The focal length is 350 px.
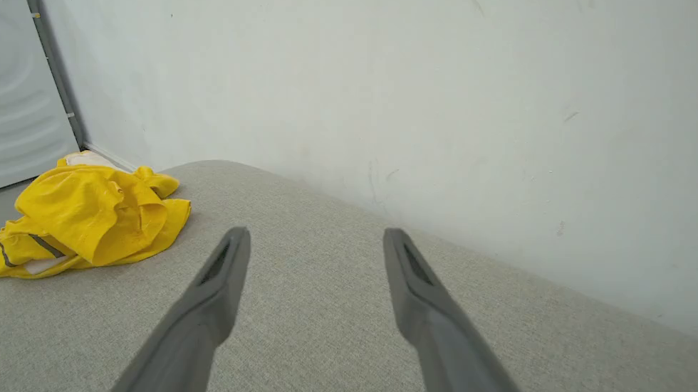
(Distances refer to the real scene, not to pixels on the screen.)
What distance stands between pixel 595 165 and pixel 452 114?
0.152m

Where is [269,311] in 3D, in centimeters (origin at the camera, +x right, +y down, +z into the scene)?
(-6.1, 8.9, 26.6)

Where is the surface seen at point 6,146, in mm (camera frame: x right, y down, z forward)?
(-1222, -176, 1121)

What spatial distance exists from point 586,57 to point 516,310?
9.17 inches

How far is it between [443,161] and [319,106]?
21.5cm

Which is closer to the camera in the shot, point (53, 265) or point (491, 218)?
point (53, 265)

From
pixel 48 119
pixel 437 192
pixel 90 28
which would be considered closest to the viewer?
pixel 437 192

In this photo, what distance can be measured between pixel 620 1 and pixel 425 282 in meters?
0.346

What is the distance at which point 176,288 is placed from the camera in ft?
0.925

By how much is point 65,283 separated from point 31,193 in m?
0.091

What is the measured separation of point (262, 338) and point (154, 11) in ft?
2.541

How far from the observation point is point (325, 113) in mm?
554

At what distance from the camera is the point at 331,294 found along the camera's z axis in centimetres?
28.8

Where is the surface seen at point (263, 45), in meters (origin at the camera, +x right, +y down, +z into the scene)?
(-0.142, -0.251, 0.571)

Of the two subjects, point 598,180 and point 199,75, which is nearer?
point 598,180

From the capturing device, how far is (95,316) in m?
0.255

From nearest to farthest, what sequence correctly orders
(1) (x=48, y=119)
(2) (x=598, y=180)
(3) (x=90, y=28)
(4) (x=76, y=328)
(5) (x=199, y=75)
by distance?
1. (4) (x=76, y=328)
2. (2) (x=598, y=180)
3. (5) (x=199, y=75)
4. (3) (x=90, y=28)
5. (1) (x=48, y=119)

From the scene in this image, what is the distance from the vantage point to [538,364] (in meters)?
0.244

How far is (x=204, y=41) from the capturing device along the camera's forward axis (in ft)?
2.168

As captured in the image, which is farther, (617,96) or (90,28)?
(90,28)

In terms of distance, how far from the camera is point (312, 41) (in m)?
0.511

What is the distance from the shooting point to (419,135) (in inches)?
18.41

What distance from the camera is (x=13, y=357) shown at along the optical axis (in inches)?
8.80
